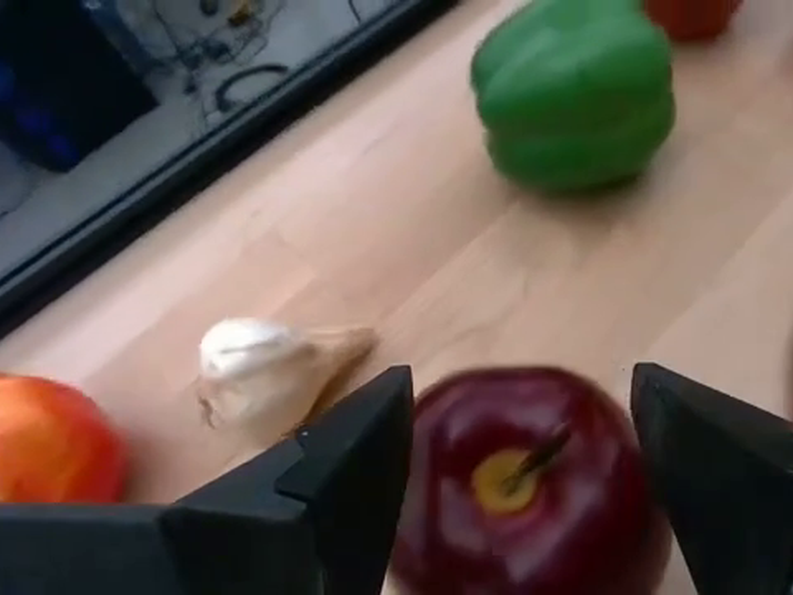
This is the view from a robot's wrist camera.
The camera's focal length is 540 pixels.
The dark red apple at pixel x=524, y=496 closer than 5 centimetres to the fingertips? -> Yes
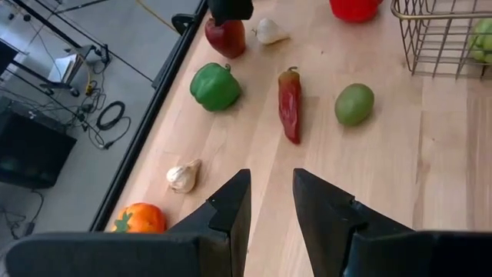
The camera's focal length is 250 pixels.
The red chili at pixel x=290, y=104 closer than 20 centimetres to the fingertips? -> No
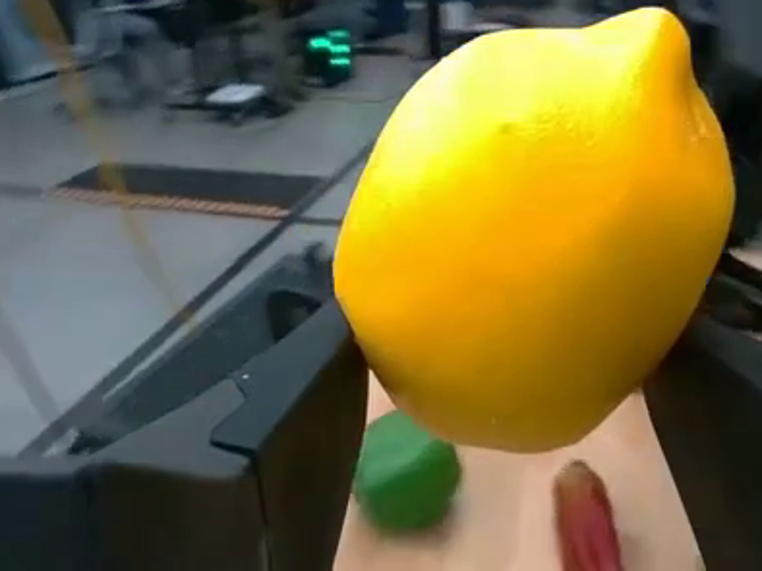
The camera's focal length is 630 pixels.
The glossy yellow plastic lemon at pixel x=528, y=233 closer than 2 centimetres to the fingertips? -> No
